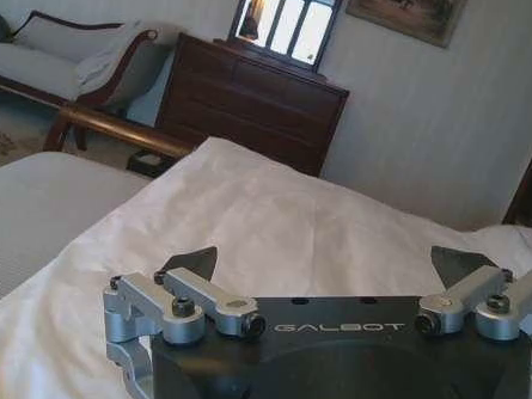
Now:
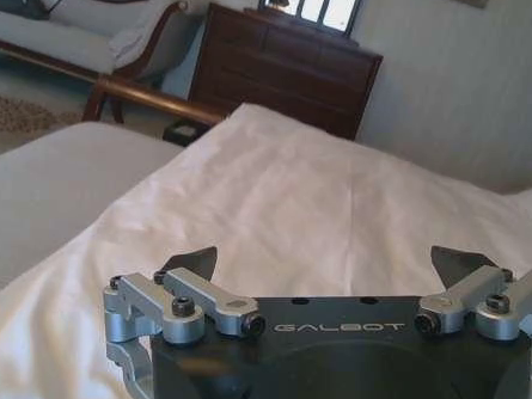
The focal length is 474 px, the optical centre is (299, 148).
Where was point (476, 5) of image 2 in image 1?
[439, 45]
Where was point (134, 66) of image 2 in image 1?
[100, 93]
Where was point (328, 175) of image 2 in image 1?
[292, 212]
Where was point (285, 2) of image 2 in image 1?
[254, 35]
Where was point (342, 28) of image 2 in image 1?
[310, 62]
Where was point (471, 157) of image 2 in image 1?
[433, 191]
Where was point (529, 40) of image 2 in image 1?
[488, 80]
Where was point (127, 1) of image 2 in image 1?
[95, 28]
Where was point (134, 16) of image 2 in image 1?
[102, 43]
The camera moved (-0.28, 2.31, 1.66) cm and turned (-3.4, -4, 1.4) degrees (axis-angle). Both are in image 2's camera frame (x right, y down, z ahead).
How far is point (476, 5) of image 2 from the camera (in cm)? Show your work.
In image 1: (439, 45)
Lens distortion: small
Corrected for the turn = (439, 45) rotated by (3.4, 4, -1.4) degrees = (475, 8)
Shift in y = 8 - 5 = 3 px, too small to triangulate
Estimated depth ≈ 326.8 cm
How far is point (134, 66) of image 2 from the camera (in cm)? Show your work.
In image 1: (100, 93)
Lens distortion: small
Corrected for the turn = (100, 93) rotated by (3.4, 4, -1.4) degrees = (135, 71)
Shift in y = 71 - 66 = 5 px, too small to triangulate
Estimated depth ≈ 281.4 cm
